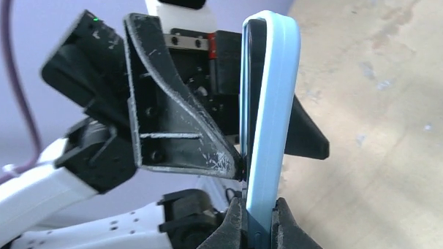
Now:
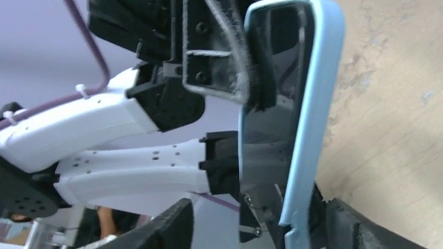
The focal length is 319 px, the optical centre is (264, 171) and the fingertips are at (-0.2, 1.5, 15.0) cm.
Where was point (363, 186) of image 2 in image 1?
[319, 225]
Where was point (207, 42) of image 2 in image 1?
[157, 123]
